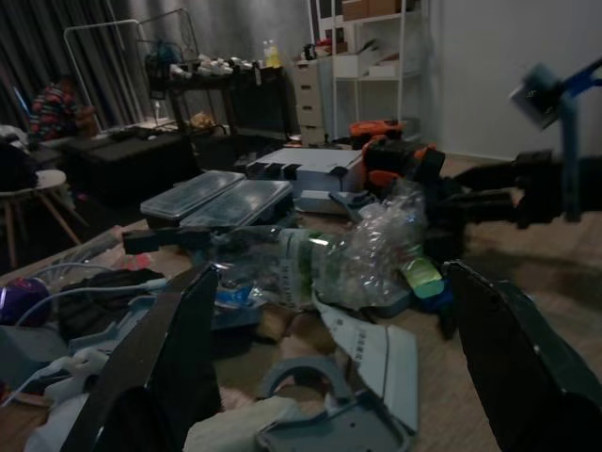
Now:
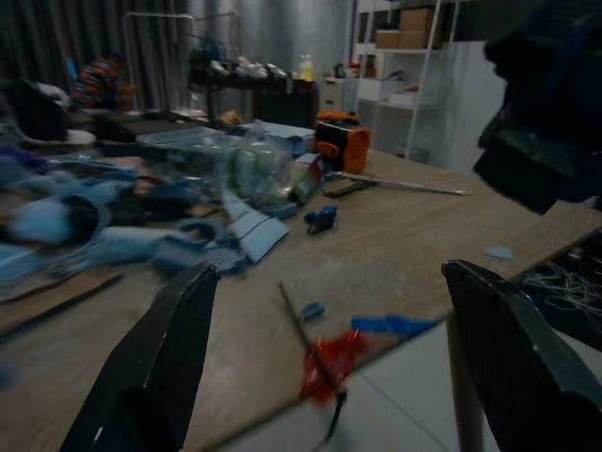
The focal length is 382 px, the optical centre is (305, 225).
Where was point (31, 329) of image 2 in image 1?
out of view
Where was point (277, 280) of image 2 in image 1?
out of view
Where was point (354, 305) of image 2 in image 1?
out of view
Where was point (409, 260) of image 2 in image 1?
out of view
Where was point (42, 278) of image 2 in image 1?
out of view
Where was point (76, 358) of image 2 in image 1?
out of view
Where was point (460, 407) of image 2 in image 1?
out of view
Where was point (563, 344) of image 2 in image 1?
on the gripper
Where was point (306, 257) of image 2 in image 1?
hidden
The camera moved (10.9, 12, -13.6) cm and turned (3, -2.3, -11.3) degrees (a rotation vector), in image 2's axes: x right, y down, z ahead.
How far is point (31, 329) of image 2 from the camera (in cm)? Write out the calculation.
In image 1: out of view, so can't triangulate
Estimated depth ≈ 25.9 cm
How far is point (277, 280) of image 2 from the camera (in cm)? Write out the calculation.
In image 1: out of view, so can't triangulate
Estimated depth ≈ 32.8 cm
